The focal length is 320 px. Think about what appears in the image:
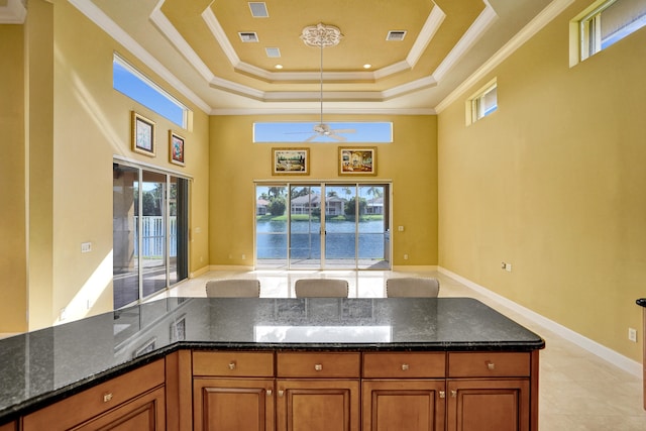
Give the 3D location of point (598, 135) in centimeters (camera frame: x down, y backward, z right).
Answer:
(-80, -320, 275)

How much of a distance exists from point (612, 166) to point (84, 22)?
582 cm

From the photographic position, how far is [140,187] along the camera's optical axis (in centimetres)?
495

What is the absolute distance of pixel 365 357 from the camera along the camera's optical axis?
143 centimetres

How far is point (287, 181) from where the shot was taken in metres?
7.73

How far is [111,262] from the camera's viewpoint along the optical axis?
4.17 m

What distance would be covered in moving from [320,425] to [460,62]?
556cm

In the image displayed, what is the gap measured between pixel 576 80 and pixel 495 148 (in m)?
1.72

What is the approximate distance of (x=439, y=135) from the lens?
24.8ft

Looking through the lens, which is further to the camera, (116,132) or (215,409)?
(116,132)

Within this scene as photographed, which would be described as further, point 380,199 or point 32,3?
point 380,199

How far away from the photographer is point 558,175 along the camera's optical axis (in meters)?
3.76

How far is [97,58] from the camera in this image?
12.9 ft

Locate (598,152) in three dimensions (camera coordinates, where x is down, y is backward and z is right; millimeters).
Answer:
(-625, -3201, 2746)

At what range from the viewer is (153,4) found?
3760 mm

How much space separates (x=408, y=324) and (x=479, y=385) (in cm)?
40

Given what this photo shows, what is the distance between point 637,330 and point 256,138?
7.17 meters

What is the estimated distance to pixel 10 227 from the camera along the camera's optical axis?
3443 mm

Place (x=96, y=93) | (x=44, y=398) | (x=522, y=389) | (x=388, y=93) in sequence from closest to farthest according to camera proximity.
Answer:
1. (x=44, y=398)
2. (x=522, y=389)
3. (x=96, y=93)
4. (x=388, y=93)

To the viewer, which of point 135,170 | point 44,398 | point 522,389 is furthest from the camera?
point 135,170

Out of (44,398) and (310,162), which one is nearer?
(44,398)

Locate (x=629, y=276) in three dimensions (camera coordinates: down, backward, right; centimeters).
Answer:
(55, -291, 278)

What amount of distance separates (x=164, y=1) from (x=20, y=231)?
3.07 m
